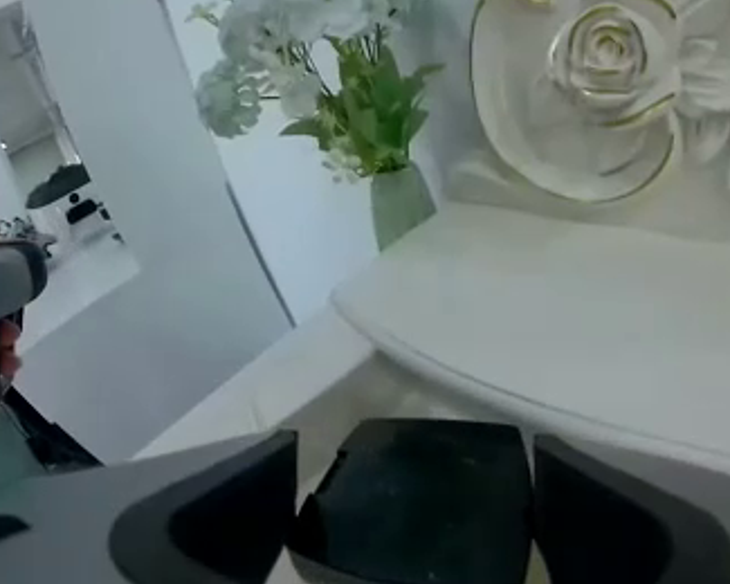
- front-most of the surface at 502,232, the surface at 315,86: The surface at 315,86
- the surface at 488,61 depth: 16.0cm
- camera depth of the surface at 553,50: 12.5cm
